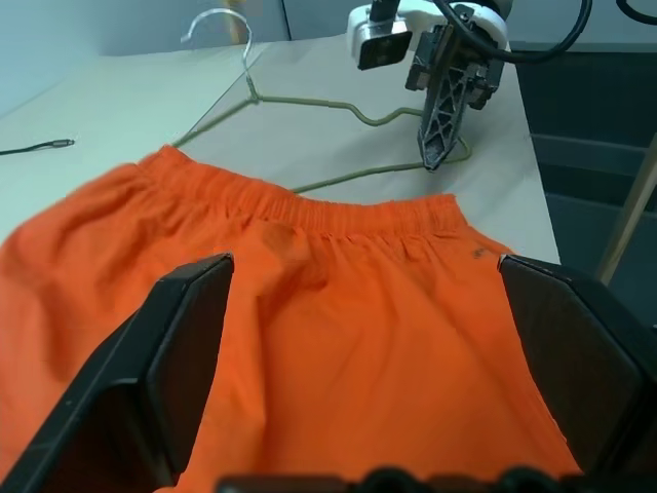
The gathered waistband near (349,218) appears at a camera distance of 28.8 cm.
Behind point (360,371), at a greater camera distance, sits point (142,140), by 27.9 cm.
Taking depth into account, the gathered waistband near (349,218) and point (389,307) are 8.1 cm apart.
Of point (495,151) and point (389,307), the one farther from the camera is point (495,151).
